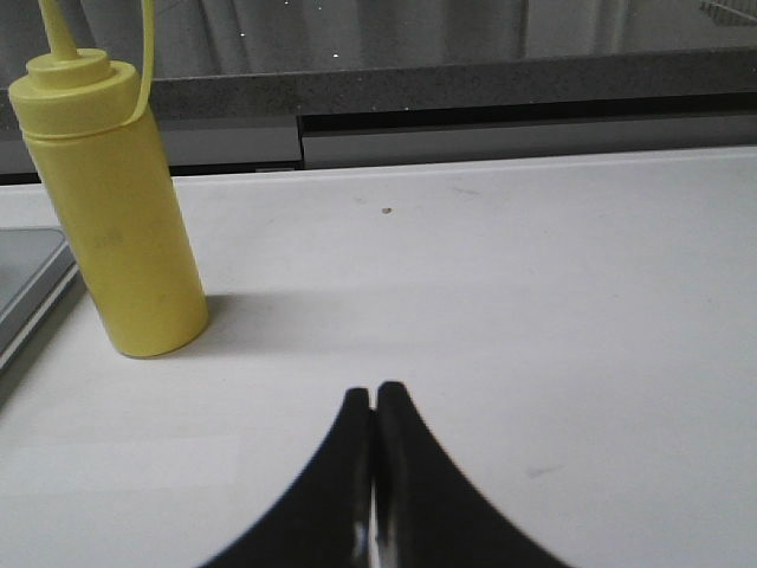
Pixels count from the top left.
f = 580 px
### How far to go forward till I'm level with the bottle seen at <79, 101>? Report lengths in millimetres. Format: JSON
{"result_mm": 178}

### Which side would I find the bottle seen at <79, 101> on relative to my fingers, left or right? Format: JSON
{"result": "left"}

